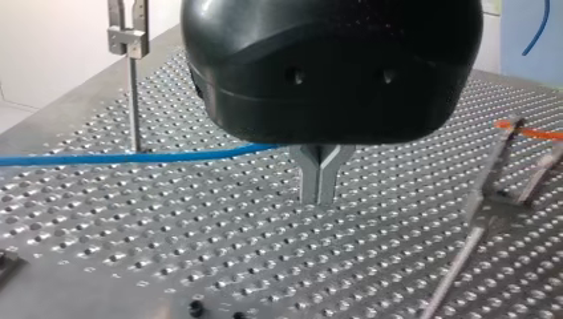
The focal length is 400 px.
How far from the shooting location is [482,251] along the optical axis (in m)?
0.37

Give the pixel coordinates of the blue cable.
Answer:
(132,158)

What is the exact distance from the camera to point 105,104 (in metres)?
0.48

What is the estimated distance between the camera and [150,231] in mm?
327

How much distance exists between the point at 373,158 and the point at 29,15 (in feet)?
4.97

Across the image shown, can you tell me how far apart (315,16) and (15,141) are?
0.42 meters

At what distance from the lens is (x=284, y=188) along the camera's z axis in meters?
0.40

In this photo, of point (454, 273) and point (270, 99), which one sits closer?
point (270, 99)

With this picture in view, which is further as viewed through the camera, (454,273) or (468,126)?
(468,126)

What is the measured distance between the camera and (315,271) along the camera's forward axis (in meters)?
0.32

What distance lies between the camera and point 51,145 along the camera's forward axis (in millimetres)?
397

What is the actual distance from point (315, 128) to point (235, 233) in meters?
0.26

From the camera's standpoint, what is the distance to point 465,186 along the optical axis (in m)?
0.45

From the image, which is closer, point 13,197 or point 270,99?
point 270,99

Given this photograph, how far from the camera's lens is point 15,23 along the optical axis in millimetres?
1482

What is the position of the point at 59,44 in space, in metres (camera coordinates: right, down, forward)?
(-0.834, -0.458, 1.499)

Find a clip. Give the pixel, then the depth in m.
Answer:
(128,31), 0.331 m

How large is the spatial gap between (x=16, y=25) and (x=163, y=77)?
1.30m

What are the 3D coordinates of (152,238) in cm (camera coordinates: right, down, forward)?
(-10.5, 5.5, 31.9)
